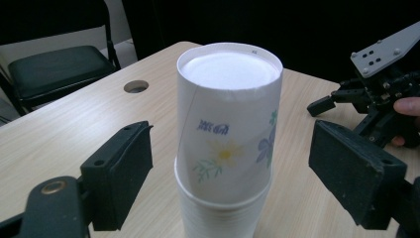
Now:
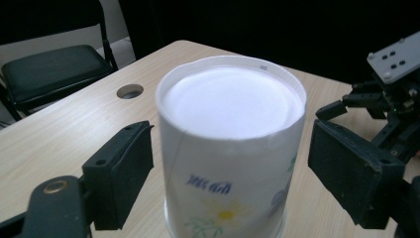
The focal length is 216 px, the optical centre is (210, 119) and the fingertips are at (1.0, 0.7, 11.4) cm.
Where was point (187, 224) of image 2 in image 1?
[195, 168]
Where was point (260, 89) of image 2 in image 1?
[250, 67]
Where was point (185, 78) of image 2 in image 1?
[196, 58]
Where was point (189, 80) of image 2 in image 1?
[199, 60]
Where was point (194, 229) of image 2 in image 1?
[200, 171]
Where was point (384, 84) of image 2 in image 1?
[364, 79]
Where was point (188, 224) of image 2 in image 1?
[196, 168]
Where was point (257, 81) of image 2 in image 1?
[249, 61]
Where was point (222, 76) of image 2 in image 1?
[223, 58]
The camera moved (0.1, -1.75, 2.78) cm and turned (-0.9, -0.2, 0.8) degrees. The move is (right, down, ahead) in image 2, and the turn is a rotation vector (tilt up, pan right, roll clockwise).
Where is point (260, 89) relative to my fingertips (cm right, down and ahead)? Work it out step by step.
In image 1: (250, 67)
Lens distortion: small
With the camera's turn undone = (250, 67) rotated by (0.9, 0.2, -0.8) degrees = (250, 63)
Disparity in y = 63 - 89 = -26 px
Pixels from centre = 63 - 119 = -56 px
Depth = (focal length * move down - pixels from centre * move ahead) / disparity = (216 * (-1.75) - (-56) * 2.78) / (-26) = (-378 - (-155.68)) / (-26) = -222.32 / (-26) = 8.6 cm
Right of the camera = (x - centre x) * depth / focal length = (260 - 210) * 8.6 / 216 = 2.0 cm
Down from the camera = (y - centre y) * depth / focal length = (89 - 119) * 8.6 / 216 = -1.2 cm
From the fingertips = (right, down, depth) - fingertips = (2.0, -1.2, 8.6) - (1.0, 0.7, 11.4) = (1.0, -1.9, -2.8) cm
Between the fingers? no
